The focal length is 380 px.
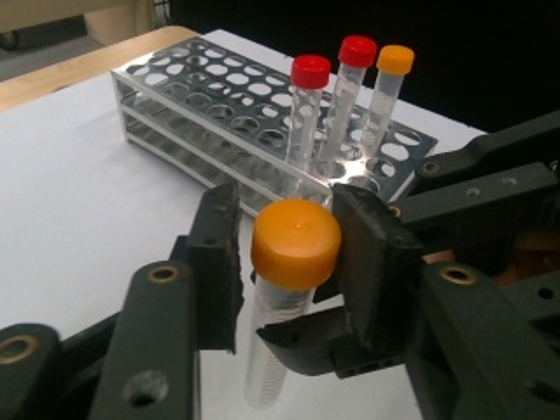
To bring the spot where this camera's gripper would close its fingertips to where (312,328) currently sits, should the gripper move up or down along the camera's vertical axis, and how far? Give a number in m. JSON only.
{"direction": "down", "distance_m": 0.030}

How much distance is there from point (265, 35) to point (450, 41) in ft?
1.87

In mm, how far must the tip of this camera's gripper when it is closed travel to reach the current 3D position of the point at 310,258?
24

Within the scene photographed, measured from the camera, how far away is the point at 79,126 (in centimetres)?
36.1

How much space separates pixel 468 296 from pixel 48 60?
2.28 metres

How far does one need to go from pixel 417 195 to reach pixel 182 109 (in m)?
0.20

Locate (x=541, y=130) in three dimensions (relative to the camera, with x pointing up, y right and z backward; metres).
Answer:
(0.026, 0.084, -0.129)

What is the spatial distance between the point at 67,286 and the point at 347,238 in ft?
0.72

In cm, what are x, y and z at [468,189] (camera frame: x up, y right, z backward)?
(0.6, 5.7, -12.2)

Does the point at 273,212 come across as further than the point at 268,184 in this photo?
No

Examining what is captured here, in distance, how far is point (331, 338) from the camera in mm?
100

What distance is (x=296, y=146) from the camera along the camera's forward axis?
239 millimetres

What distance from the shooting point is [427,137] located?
28.1 cm

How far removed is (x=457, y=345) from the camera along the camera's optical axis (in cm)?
5.7

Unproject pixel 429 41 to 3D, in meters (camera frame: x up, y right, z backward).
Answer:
(0.402, 0.353, -0.933)

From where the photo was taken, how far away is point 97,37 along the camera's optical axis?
6.581 feet

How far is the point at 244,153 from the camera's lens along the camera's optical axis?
0.28 m

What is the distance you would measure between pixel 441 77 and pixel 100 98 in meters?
0.83

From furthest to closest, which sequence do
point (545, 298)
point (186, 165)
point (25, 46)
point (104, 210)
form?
point (25, 46) > point (186, 165) > point (104, 210) > point (545, 298)

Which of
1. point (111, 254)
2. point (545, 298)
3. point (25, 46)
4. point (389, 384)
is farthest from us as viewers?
point (25, 46)

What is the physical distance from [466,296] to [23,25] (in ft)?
5.80

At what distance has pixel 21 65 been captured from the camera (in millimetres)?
1768

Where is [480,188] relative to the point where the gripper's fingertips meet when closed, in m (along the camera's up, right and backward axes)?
(0.009, 0.061, -0.009)

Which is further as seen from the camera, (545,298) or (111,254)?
(111,254)

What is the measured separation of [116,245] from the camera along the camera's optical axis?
26.8 centimetres

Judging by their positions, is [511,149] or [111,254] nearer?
[511,149]

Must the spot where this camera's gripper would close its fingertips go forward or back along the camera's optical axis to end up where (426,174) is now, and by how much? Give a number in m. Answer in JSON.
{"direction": "forward", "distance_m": 0.022}
